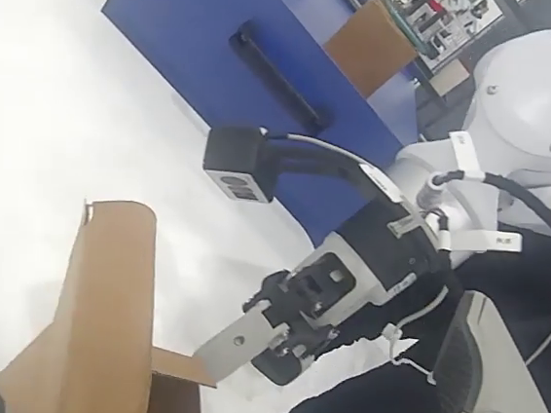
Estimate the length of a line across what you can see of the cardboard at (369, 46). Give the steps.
True size ≈ 8.2 cm
Edges: (348, 20), (392, 74)
Size in the image = √((392 − 348)² + (74 − 20)²) = 70 px
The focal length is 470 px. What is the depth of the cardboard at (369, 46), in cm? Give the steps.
Depth = focal length × true size ÷ size in the image = 470 × 8.2 ÷ 70 = 55.1 cm
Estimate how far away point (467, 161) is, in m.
0.237
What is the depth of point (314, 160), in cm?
29.0
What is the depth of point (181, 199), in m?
0.447
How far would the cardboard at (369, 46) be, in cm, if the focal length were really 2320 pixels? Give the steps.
Depth = focal length × true size ÷ size in the image = 2320 × 8.2 ÷ 70 = 271.8 cm
